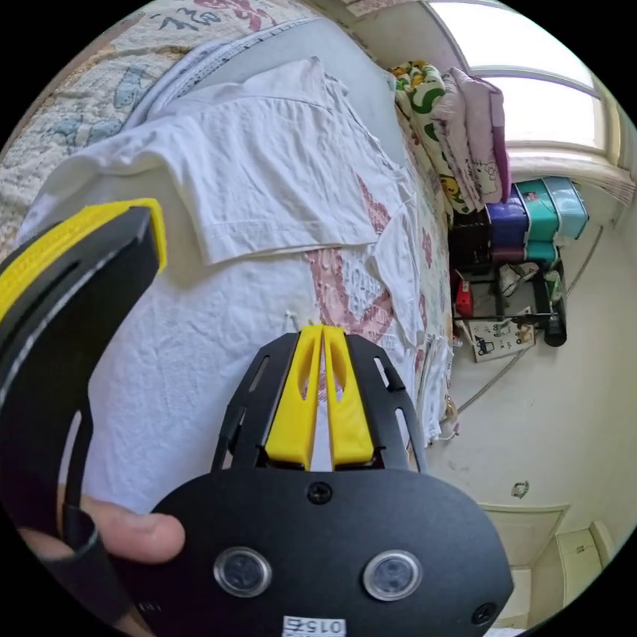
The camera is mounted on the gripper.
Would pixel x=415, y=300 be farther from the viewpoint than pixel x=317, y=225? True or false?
True

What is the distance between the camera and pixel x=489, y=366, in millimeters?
1889 millimetres

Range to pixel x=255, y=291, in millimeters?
147 millimetres

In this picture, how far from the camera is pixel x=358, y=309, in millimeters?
256 millimetres

